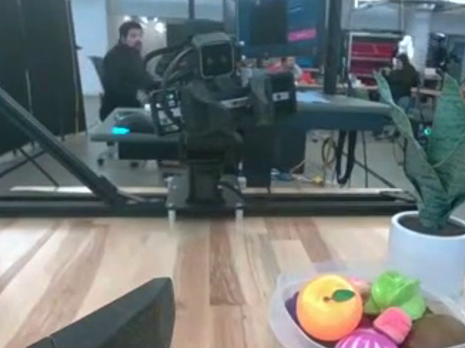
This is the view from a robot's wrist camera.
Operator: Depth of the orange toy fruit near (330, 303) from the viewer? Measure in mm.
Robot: 355 millimeters
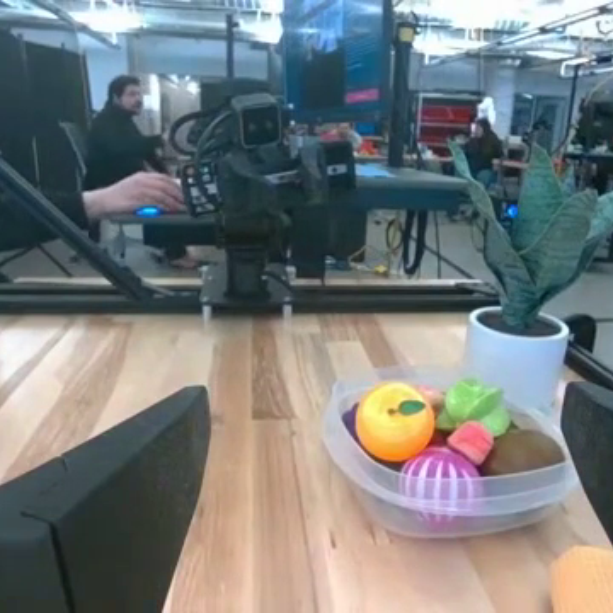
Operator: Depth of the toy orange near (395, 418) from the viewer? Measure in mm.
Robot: 354 millimeters
